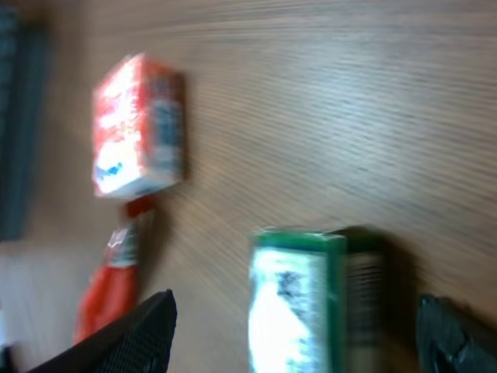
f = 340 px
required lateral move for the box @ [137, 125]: left
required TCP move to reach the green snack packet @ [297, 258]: right by 1 millimeter, then up by 12 millimeters, then forward by 8 millimeters
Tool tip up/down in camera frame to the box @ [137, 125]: up
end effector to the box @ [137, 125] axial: 105 millimeters
